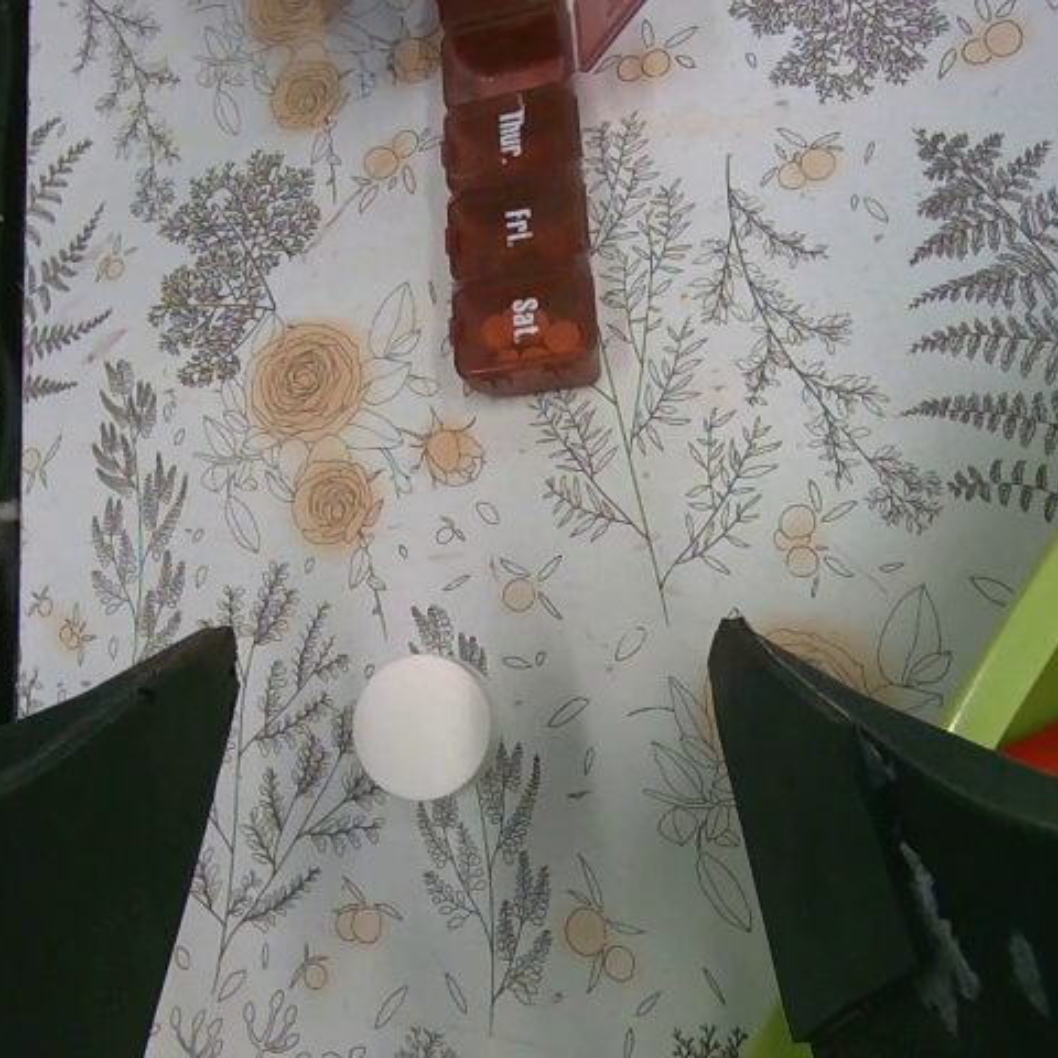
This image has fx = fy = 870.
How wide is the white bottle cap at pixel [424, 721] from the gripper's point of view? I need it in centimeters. 4.0 cm
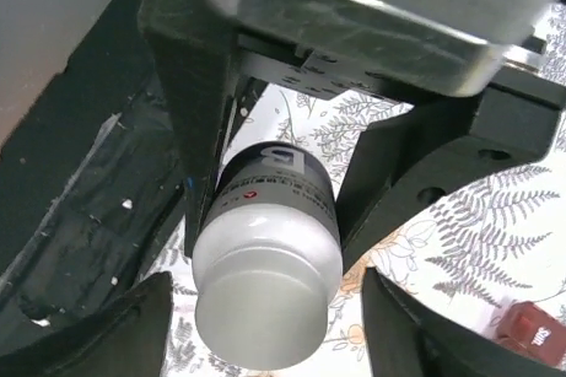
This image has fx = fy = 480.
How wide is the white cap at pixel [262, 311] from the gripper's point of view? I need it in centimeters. 3.8 cm
